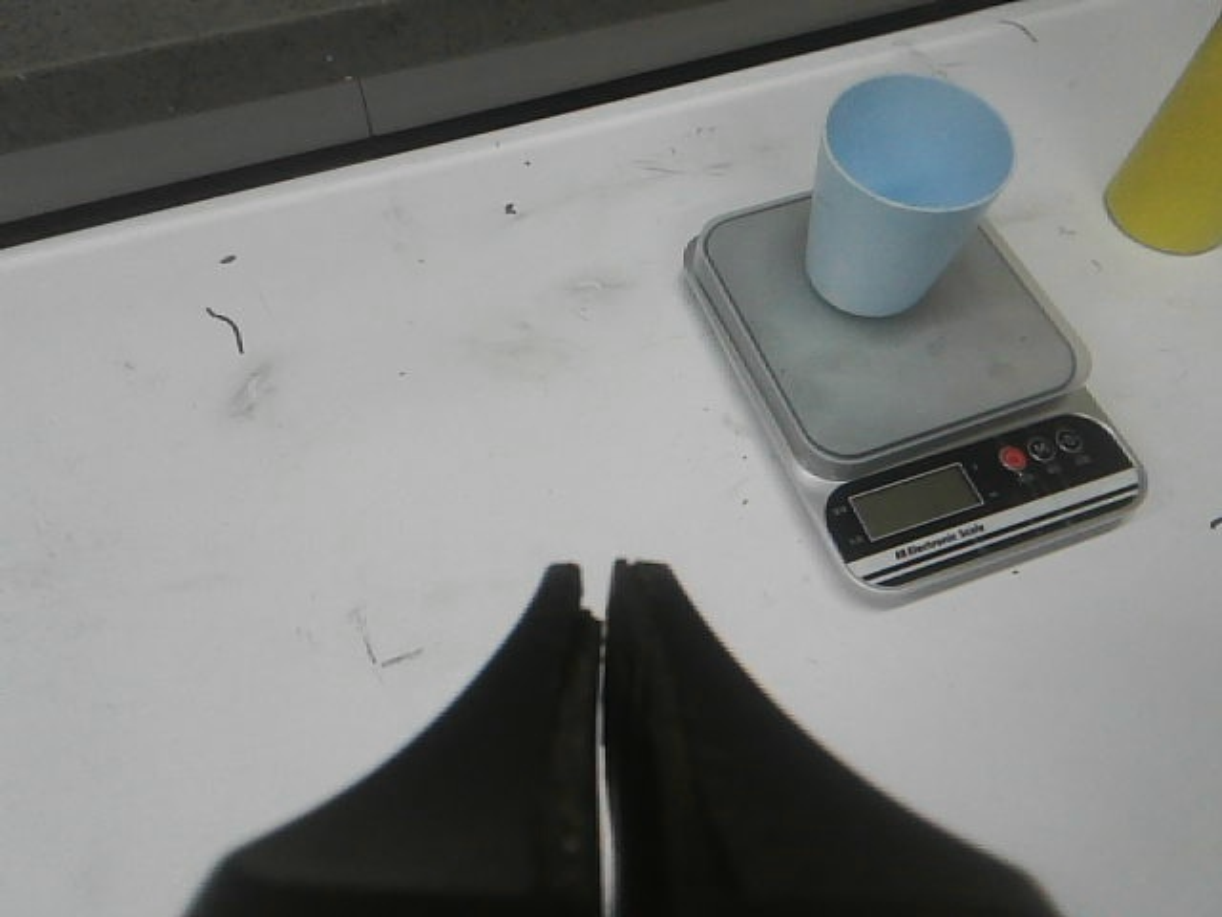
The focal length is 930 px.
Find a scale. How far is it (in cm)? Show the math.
Location: (948, 449)
Edges: (773, 444), (1047, 303)
Apparent size = √((1047 − 773)² + (444 − 303)²) = 308 px
Physical size ≈ 14.7 cm
Distance from the camera = focal length × physical size ÷ apparent size = 930 × 14.7 ÷ 308 = 44.4 cm
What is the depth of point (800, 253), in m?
0.445
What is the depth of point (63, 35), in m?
0.423
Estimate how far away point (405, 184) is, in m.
0.514
